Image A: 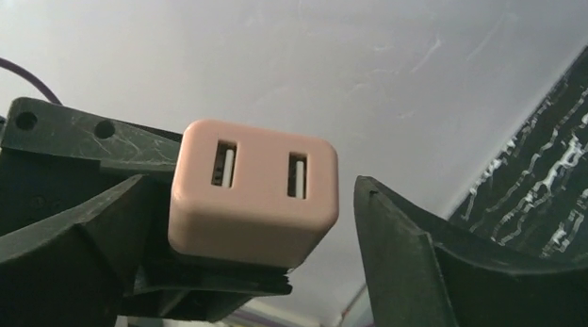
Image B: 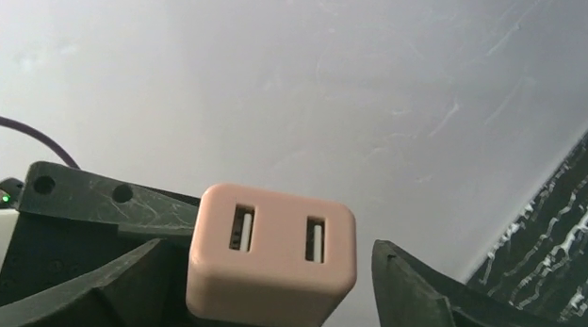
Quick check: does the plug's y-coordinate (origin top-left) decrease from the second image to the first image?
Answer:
yes
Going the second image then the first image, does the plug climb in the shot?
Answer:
yes
